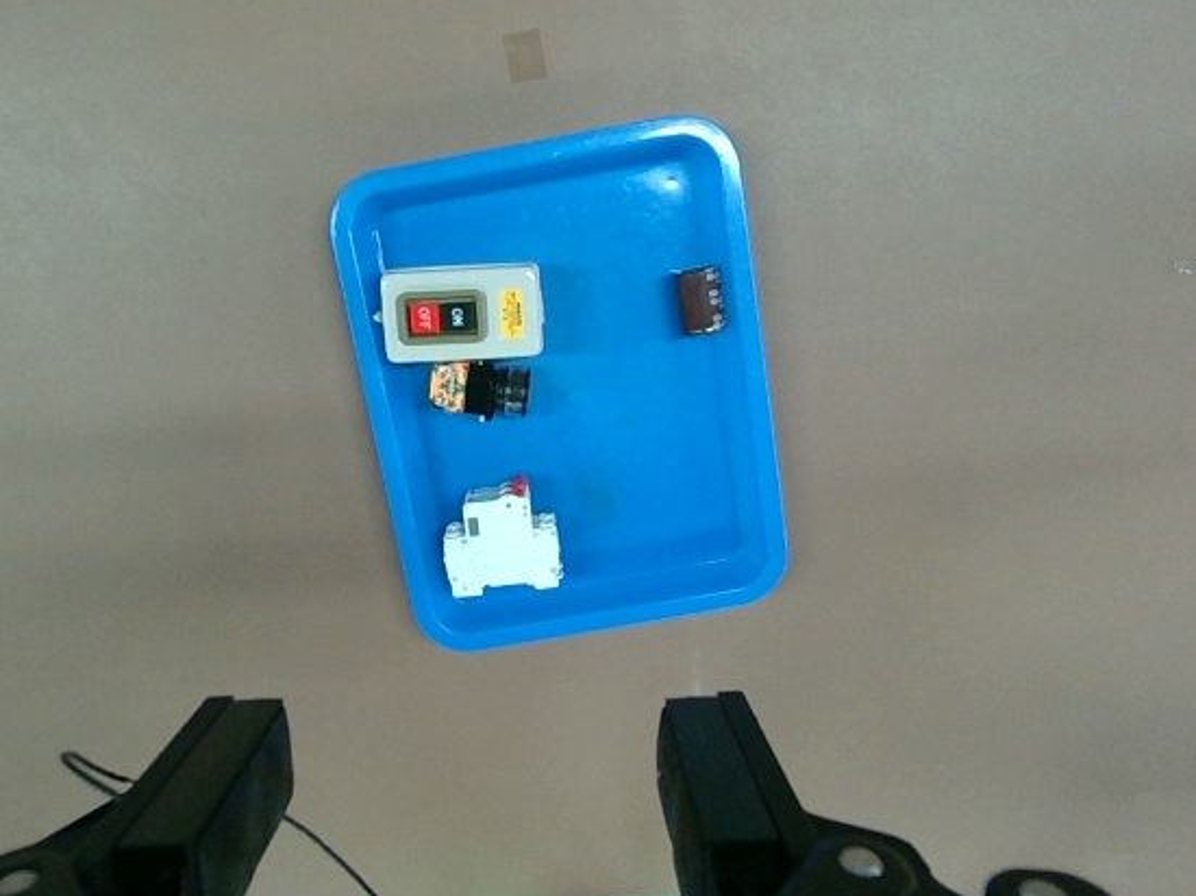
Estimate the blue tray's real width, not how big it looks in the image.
roughly 263 mm
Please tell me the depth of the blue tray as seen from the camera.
roughly 597 mm
